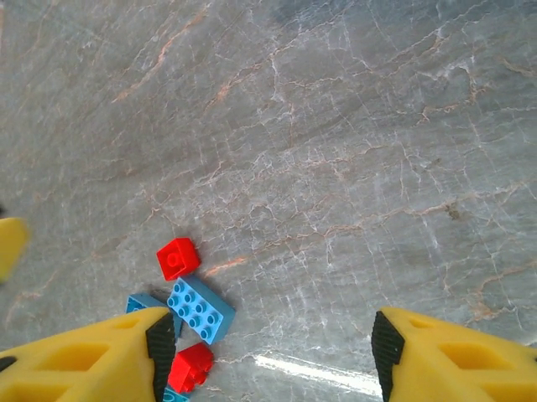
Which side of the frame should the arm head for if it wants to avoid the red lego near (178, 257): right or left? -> Right
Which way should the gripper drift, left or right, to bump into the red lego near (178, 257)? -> Left
